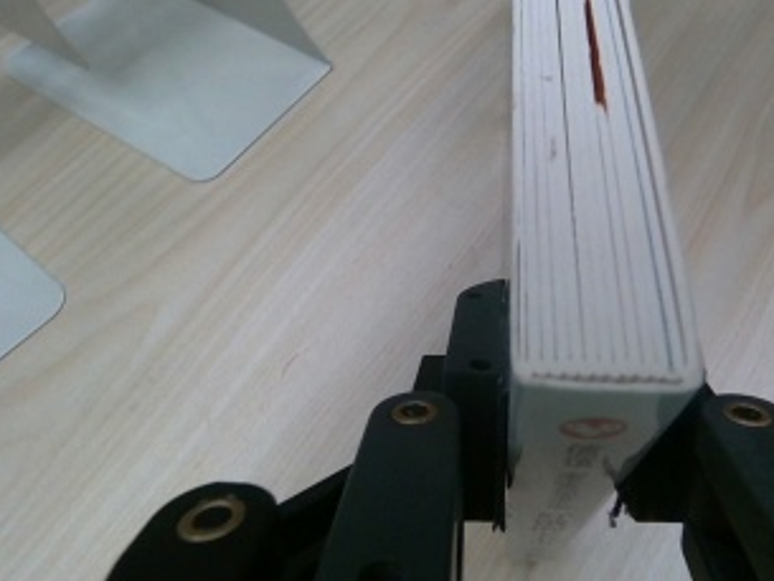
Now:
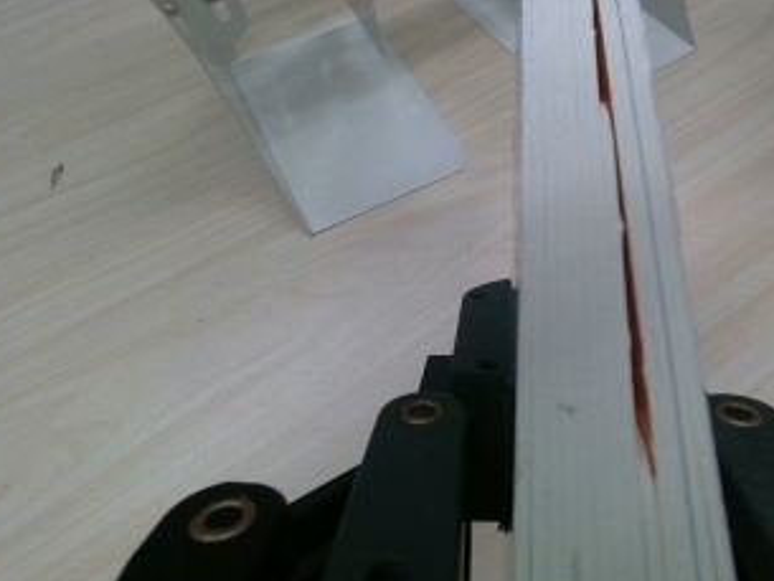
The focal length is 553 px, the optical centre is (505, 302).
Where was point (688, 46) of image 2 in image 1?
[324, 66]
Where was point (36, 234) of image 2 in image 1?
out of view
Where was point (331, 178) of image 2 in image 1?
out of view
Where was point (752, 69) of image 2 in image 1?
[400, 74]
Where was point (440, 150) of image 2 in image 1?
[24, 295]
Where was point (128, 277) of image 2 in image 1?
out of view
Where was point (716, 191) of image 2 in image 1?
[383, 237]
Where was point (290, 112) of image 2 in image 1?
out of view
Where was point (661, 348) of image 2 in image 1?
moved
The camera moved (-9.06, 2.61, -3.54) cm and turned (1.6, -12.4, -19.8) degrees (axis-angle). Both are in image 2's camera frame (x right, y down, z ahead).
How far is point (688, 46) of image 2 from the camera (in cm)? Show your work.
Same point in image 1: (324, 66)
Lens distortion: small
With the camera's turn undone = (324, 66) rotated by (-1.6, 12.4, 19.8) degrees = (531, 65)
Parallax in x = 531 - 688 = -157 px
Pixels from centre = 531 - 505 = 26 px
Depth = (focal length * move right - pixels from centre * move ahead) / parallax = (553 * (-9.06) - 26 * (-3.54)) / (-157) = (-5010.18 - (-92.04)) / (-157) = -4918.14 / (-157) = 31.3 cm
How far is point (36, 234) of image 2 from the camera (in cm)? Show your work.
Same point in image 1: out of view, so can't triangulate
Estimated depth ≈ 25.7 cm
